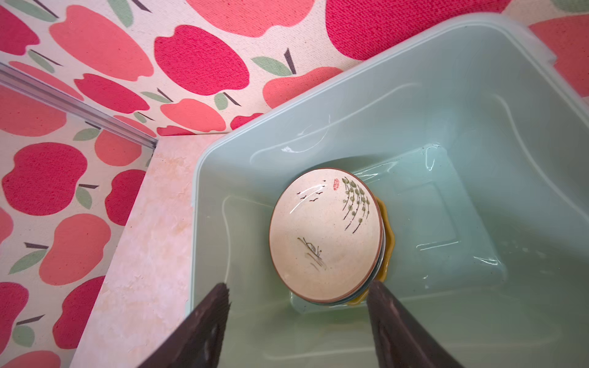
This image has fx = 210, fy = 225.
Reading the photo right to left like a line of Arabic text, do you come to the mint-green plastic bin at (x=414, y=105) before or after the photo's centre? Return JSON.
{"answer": "before"}
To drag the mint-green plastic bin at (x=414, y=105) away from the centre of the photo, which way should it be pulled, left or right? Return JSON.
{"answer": "right"}
